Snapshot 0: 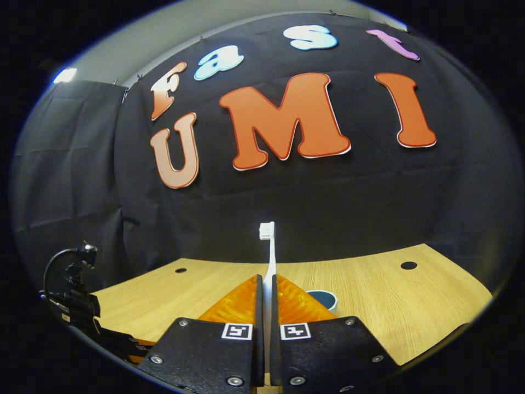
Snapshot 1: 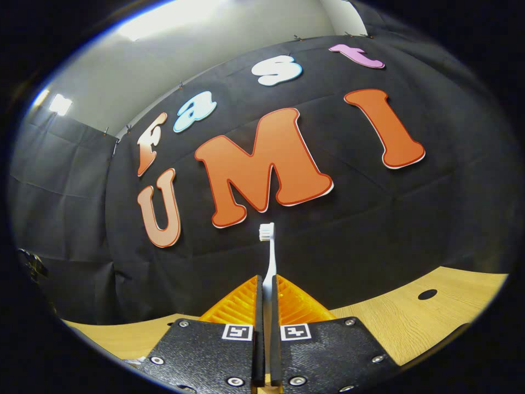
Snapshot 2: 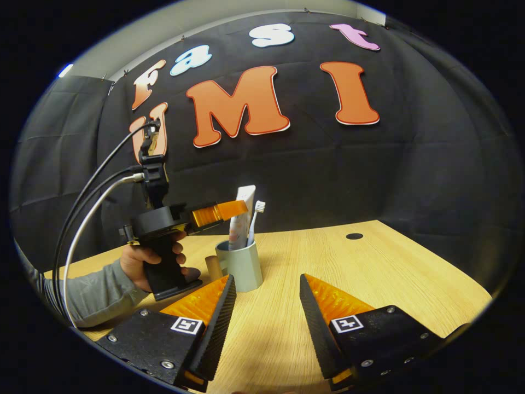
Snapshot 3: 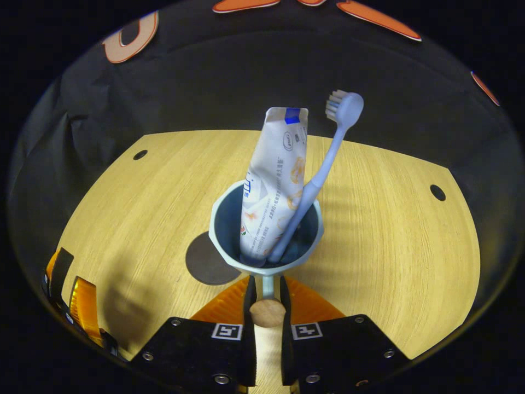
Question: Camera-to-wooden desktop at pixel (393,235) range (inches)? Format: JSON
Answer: {"value_in": 8}

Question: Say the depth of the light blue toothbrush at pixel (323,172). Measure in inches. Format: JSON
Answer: {"value_in": 5}

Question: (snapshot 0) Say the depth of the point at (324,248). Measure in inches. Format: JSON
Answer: {"value_in": 22}

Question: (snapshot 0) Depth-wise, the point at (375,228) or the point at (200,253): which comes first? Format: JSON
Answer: {"value": "point at (375,228)"}

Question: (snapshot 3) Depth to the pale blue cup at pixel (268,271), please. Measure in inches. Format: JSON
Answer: {"value_in": 4}

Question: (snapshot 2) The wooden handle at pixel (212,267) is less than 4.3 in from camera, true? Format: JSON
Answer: {"value": false}

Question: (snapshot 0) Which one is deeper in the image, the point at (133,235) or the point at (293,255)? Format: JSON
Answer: {"value": "point at (133,235)"}

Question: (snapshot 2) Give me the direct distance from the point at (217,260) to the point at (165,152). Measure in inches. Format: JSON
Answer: {"value_in": 25}

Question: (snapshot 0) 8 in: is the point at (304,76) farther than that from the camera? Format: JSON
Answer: {"value": true}

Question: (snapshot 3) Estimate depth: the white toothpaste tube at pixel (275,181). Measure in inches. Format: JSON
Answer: {"value_in": 4}

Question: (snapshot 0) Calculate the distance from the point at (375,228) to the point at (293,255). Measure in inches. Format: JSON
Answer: {"value_in": 12}

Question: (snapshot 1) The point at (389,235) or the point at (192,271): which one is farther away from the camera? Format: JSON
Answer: {"value": "point at (192,271)"}

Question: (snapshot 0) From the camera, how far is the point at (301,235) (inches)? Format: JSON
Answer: {"value_in": 22}

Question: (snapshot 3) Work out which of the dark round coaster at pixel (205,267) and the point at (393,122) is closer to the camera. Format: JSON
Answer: {"value": "dark round coaster at pixel (205,267)"}

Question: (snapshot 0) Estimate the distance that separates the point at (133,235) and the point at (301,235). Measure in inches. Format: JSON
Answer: {"value_in": 34}

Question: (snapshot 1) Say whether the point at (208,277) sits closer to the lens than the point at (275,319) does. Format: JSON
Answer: {"value": false}

